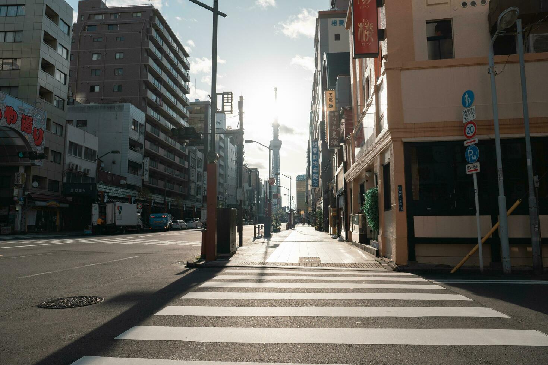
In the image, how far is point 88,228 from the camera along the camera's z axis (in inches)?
1363

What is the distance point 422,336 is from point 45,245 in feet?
62.4

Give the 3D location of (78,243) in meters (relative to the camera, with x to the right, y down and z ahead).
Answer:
(-10.86, 3.37, 20.66)

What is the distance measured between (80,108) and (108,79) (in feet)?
27.5

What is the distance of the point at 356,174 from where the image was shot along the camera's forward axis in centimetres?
2030

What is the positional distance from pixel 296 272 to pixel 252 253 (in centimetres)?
533

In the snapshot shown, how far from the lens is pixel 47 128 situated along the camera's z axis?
1459 inches

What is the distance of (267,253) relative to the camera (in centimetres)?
1531

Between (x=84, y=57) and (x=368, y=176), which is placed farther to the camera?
(x=84, y=57)

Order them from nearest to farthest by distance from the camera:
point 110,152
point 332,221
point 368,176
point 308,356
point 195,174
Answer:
point 308,356, point 368,176, point 332,221, point 110,152, point 195,174

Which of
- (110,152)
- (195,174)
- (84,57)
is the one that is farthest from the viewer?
(195,174)

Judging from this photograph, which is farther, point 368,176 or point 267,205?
point 267,205

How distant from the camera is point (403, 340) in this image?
4.18 m

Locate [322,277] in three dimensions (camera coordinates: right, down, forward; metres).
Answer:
(1.20, 2.35, 9.19)

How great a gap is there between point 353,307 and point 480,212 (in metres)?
7.35

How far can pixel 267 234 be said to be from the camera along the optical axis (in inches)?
1175

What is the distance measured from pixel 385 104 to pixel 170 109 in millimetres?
58660

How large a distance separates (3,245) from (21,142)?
19.0 meters

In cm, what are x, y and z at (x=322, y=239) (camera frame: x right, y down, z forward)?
(348, 410, 2675)

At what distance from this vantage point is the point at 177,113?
7125cm

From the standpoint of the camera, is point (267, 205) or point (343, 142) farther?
point (267, 205)

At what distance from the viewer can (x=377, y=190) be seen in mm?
14656

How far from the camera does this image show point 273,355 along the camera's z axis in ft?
12.2
